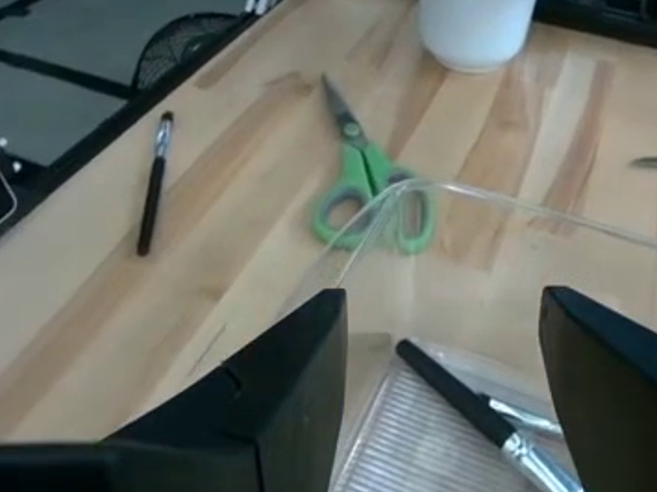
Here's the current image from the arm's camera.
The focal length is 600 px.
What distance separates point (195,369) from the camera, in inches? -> 12.3 in
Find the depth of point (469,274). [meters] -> 0.348 m
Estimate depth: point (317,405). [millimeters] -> 83 mm
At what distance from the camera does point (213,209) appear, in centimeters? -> 38.9 cm
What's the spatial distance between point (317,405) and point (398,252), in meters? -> 0.281 m
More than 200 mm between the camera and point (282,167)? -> yes
